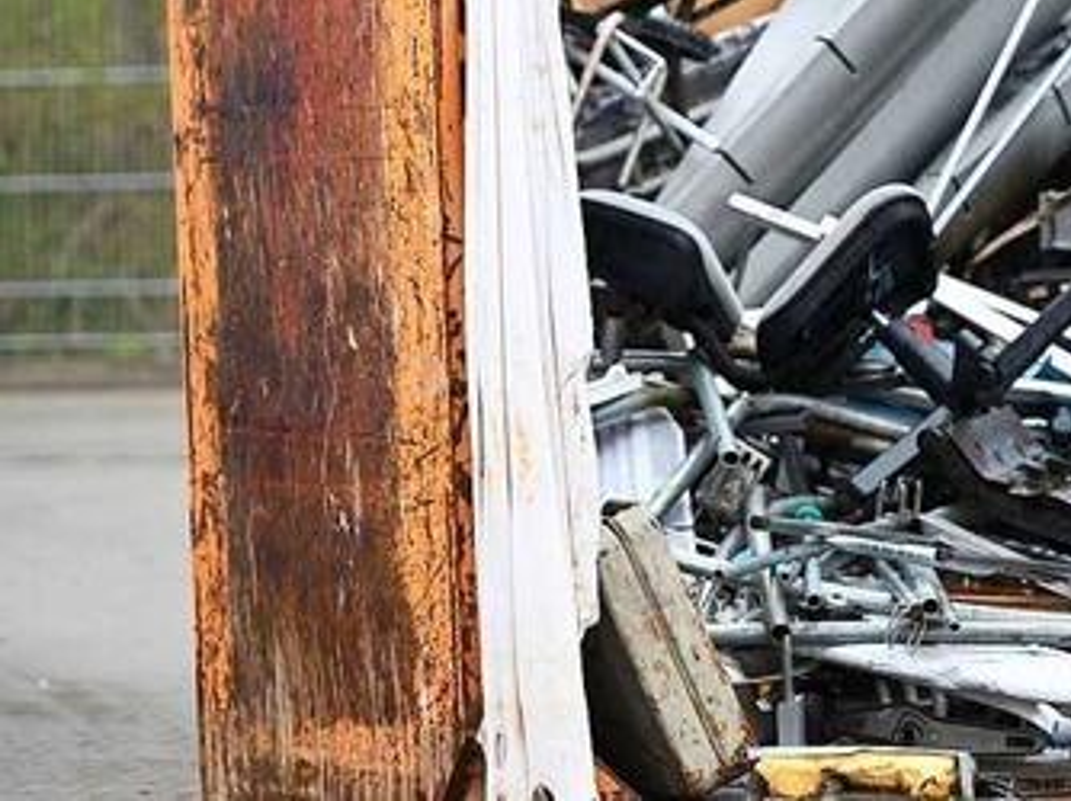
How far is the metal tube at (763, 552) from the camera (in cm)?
1035.3
